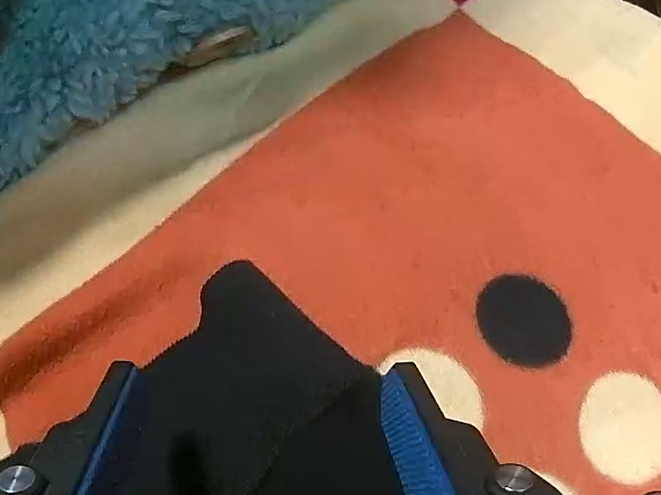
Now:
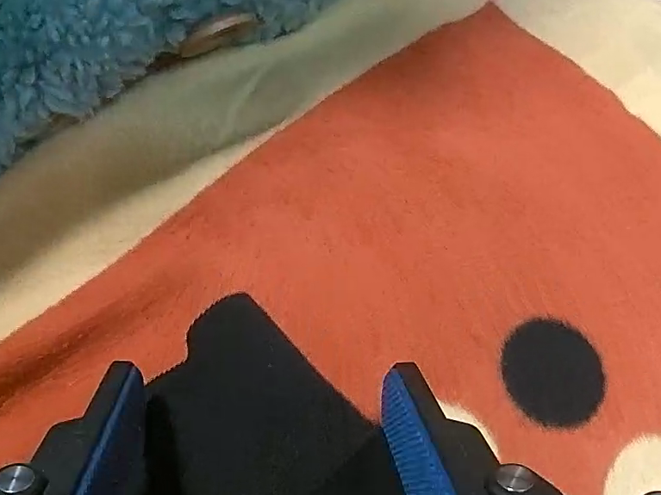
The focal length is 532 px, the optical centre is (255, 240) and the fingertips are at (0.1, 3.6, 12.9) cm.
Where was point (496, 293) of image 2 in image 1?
[469, 255]
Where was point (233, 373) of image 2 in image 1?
[240, 345]
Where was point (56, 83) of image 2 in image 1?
[79, 90]
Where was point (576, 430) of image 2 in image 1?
[547, 369]
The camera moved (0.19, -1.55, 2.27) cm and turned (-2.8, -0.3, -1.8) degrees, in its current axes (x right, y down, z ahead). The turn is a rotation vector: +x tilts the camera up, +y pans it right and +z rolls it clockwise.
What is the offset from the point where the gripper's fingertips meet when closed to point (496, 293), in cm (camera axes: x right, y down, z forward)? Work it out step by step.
Same point in image 1: (469, 255)
Lens distortion: noticeable, but triangulation still works here
With the camera's turn undone = (469, 255) rotated by (2.8, 0.3, 1.8) degrees = (472, 236)
Parallax in y = 236 - 293 = -57 px
Pixels from centre = 236 - 240 = -4 px
Depth = (focal length · move down - pixels from centre · move ahead) / parallax = (532 · (-1.55) - (-4) · 2.27) / (-57) = (-824.6 - (-9.08)) / (-57) = -815.52 / (-57) = 14.3 cm
Right of the camera ≈ 7.0 cm
Down from the camera ≈ 1.6 cm
From the fingertips = (right, down, depth) - fingertips = (7.0, 1.6, 14.3) - (0.1, 3.6, 12.9) = (6.9, -2.0, 1.4) cm
If I closed now, would that point be between the fingertips? no
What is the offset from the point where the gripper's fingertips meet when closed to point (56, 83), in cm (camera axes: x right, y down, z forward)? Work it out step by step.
Same point in image 1: (79, 90)
Lens distortion: too large to triangulate
Depth by eye ≈ 15.5 cm
Right of the camera ≈ -6.3 cm
Down from the camera ≈ -5.0 cm
From the fingertips = (right, down, depth) - fingertips = (-6.3, -5.0, 15.5) - (0.1, 3.6, 12.9) = (-6.4, -8.6, 2.6) cm
If I closed now, would that point be between the fingertips? no
